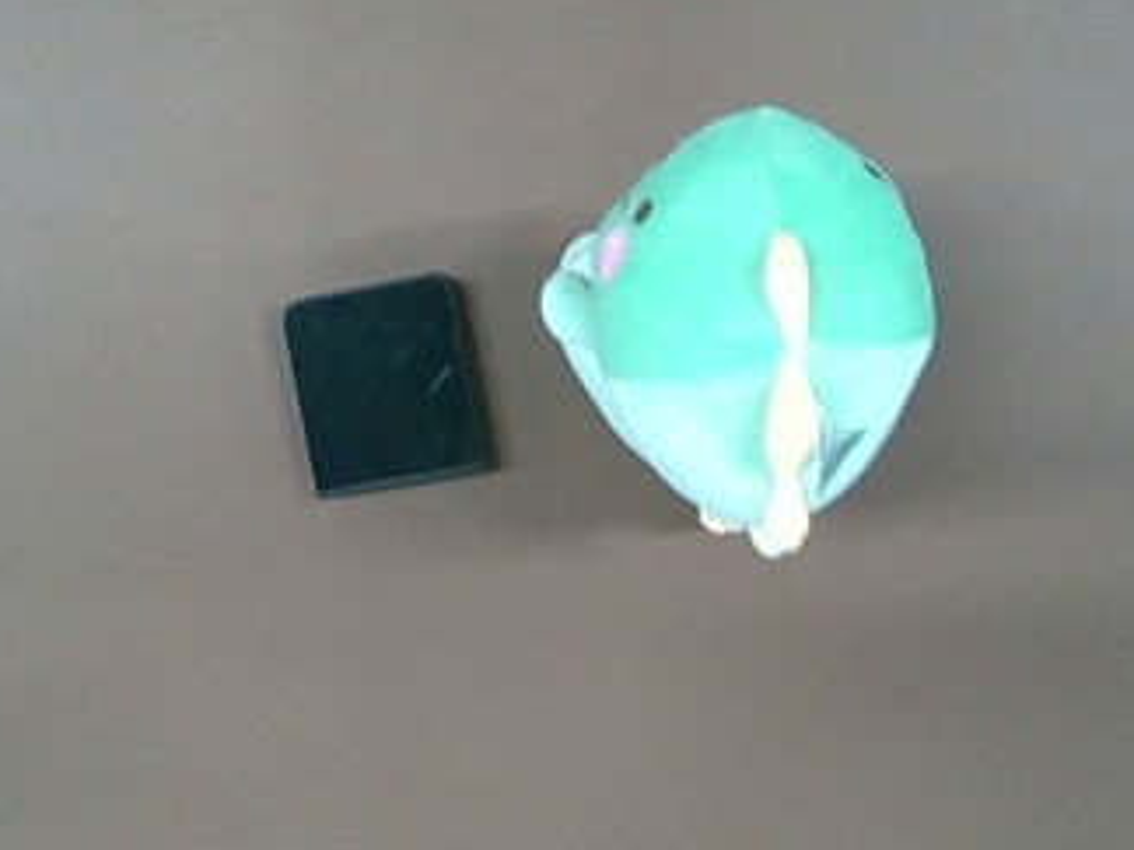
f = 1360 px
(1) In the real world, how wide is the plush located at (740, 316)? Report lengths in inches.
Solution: Somewhere near 4.3 inches.
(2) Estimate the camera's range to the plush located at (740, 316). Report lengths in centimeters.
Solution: The plush located at (740, 316) sits about 38.2 centimeters away.
